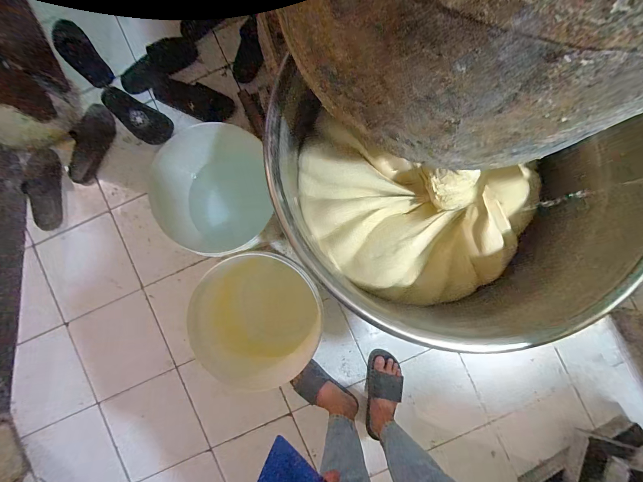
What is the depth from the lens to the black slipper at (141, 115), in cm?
97.6
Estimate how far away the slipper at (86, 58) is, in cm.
97.3
